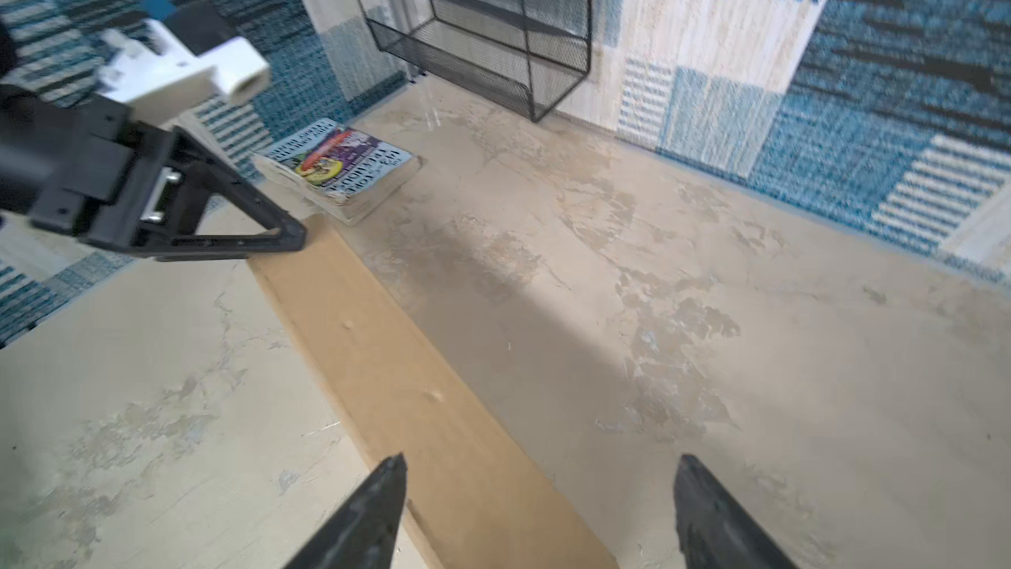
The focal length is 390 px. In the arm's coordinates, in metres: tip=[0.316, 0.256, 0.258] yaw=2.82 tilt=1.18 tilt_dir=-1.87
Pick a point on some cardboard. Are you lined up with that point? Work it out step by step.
Cardboard: at (505, 542)
Where the gripper would land, going straight down: (545, 533)
Error right in the picture ~ -0.016 m
Error up in the picture ~ -0.003 m
Picture right, in the arm's axes = (cos(yaw), sin(yaw)) = (cos(2.82), sin(2.82)) = (-0.949, 0.316)
Picture up, in the arm's axes = (-sin(yaw), cos(yaw)) = (-0.316, -0.949)
Move = error right * picture right + error up * picture up = -0.016 * (-0.949, 0.316) + (-0.003) * (-0.316, -0.949) = (0.016, -0.002) m
New position = tip + move = (0.316, 0.256) + (0.016, -0.002) = (0.332, 0.254) m
Distance to move = sqrt(0.016**2 + (-0.002)**2) = 0.016 m
Lined up (within 0.02 m)? 0.016 < 0.02, so yes
